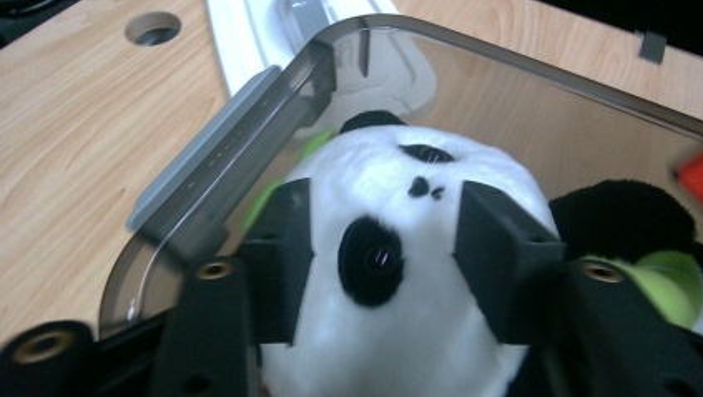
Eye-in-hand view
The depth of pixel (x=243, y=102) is 14 centimetres.
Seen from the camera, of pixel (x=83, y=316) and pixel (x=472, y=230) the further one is pixel (x=83, y=316).
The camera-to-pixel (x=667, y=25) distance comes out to 37 centimetres.
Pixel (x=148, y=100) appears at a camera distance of 29 centimetres.
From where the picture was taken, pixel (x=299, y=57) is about 14 centimetres away.
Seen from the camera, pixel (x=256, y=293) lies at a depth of 7 centimetres.
